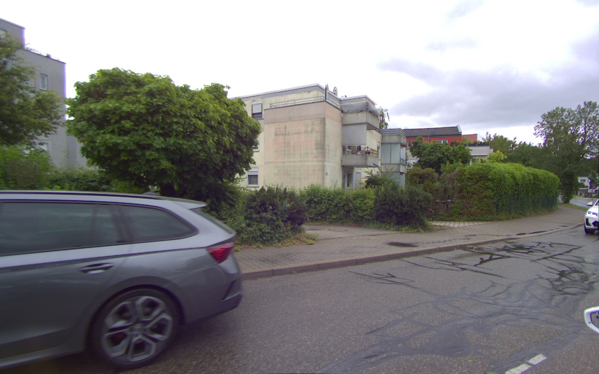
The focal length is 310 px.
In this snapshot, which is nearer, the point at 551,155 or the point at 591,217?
the point at 591,217

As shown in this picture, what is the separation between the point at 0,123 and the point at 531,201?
28.7m

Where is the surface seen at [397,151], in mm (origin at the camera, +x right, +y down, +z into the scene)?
(9459, -3526, 30230)

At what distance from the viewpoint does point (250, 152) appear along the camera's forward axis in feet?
30.0

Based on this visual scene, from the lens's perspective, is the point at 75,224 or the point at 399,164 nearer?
the point at 75,224

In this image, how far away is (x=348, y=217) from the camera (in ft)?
45.6

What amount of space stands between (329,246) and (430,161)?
89.8 ft

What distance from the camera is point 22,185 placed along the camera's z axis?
20.9 ft

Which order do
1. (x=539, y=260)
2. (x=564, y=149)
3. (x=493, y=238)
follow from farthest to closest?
(x=564, y=149)
(x=493, y=238)
(x=539, y=260)

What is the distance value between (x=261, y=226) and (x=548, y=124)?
162ft

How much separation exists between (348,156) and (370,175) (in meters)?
4.02

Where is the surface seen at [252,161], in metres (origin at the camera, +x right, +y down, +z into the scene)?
(-1.47, -0.80, 9.27)

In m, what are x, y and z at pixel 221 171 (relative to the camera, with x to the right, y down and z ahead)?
(-2.11, -0.45, 8.07)

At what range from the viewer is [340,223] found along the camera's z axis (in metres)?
13.5

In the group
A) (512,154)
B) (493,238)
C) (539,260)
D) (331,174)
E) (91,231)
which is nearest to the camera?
(91,231)

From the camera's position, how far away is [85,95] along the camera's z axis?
265 inches

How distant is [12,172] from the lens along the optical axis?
6.30 metres

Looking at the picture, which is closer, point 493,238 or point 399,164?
point 493,238

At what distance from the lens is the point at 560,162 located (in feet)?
131

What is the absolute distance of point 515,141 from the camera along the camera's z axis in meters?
54.8

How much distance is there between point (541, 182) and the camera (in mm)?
22060

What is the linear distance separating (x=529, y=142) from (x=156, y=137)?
159 feet

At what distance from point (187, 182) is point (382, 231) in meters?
6.62
